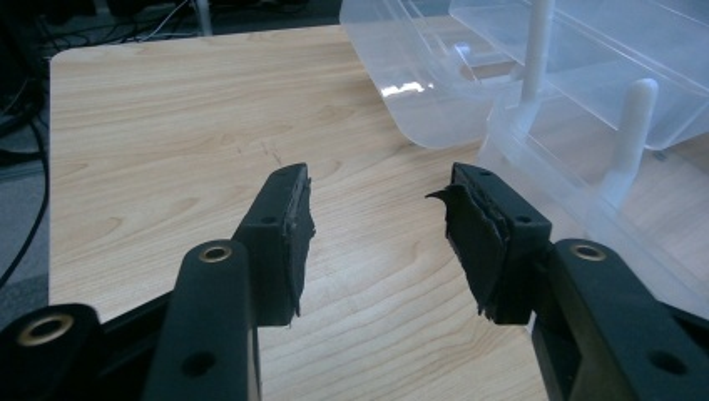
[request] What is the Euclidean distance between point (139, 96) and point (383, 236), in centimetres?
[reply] 26.0 cm
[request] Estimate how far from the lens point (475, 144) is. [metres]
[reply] 0.346 m
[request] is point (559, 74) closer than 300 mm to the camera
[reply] Yes
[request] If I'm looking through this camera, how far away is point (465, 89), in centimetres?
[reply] 23.3 cm
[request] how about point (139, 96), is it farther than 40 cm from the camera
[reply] No
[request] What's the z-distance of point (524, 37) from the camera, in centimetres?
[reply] 20.0 cm
